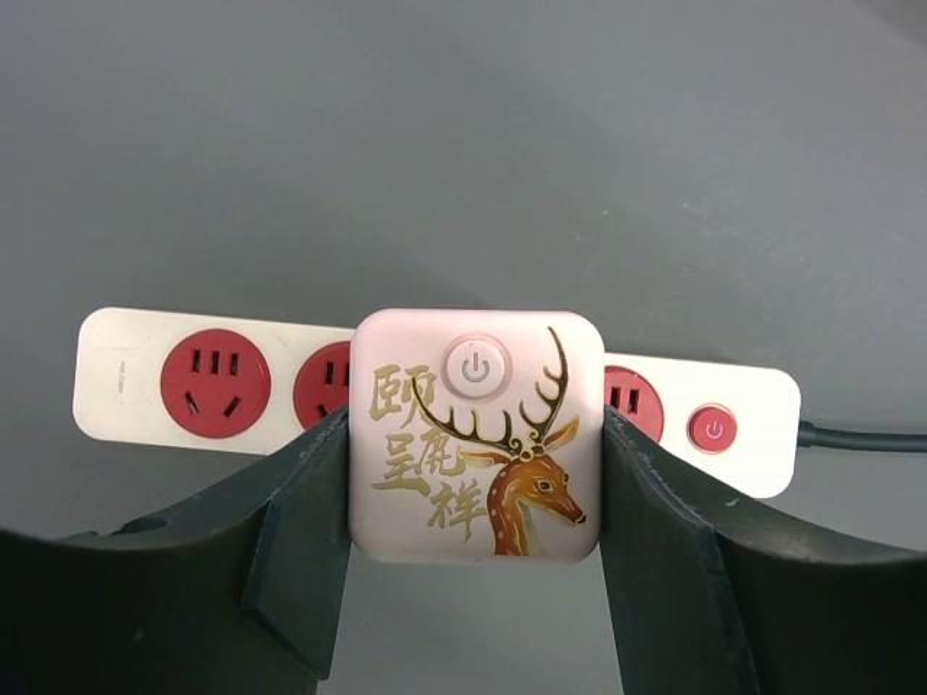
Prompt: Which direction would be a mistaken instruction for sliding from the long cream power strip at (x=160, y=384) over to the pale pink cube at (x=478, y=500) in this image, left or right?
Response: Left

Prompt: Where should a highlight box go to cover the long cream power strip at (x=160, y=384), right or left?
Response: Left

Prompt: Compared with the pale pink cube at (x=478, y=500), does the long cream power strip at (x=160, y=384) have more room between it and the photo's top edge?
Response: No

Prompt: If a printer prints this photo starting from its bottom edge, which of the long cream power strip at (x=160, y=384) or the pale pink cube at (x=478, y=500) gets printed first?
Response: The pale pink cube

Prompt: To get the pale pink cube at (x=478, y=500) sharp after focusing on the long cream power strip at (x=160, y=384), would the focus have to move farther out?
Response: No

